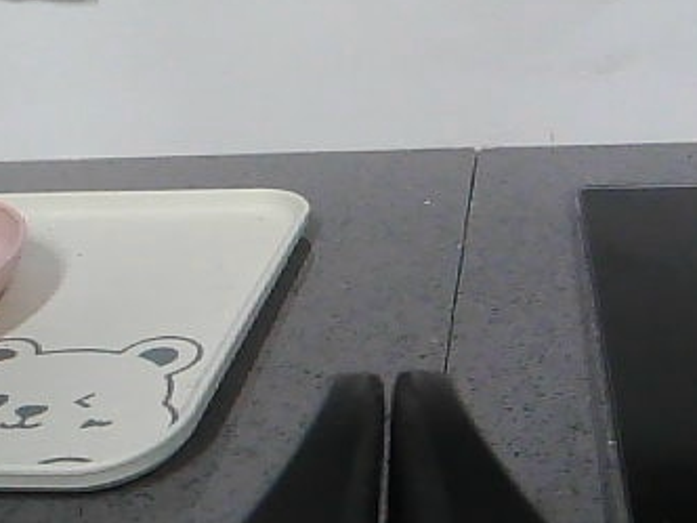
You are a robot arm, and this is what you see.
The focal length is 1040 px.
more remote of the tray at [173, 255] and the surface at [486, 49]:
The surface at [486, 49].
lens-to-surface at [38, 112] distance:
731 mm.
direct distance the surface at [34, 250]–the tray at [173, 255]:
79 mm.
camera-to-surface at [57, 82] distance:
721 mm.
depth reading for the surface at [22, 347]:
458 mm.
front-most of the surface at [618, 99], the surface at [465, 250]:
The surface at [465, 250].
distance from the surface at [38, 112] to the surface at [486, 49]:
312 mm.
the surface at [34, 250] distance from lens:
569 mm.
